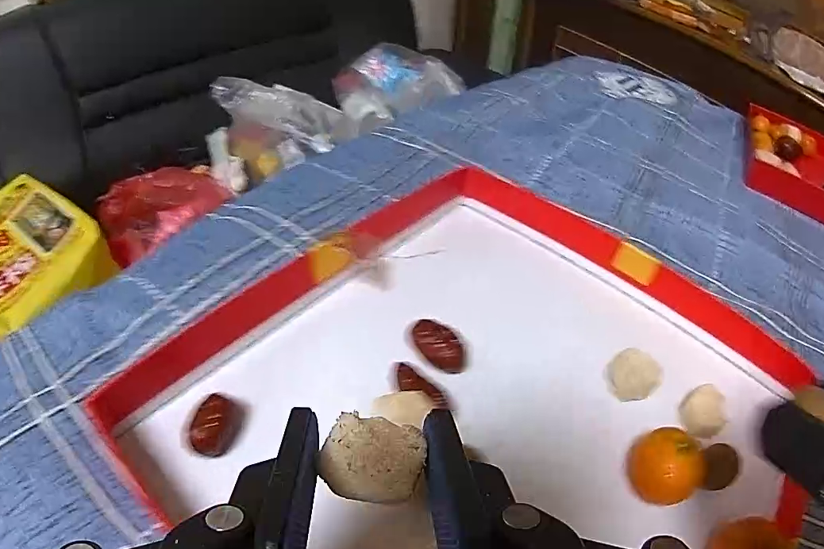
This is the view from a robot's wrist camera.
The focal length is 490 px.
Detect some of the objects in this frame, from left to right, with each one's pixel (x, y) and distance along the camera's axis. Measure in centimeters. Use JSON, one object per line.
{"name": "red plastic bag", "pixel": [139, 213], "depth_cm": 66.0}
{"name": "brown nut", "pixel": [213, 426], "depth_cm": 17.5}
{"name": "clear plastic bag", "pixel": [317, 126], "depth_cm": 80.9}
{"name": "clear plastic bag", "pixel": [388, 80], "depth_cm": 87.6}
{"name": "brown nut", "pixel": [406, 378], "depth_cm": 19.4}
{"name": "brown nut", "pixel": [440, 347], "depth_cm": 20.9}
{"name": "orange fruit", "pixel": [665, 466], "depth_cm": 15.3}
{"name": "brown nut", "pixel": [721, 460], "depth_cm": 15.9}

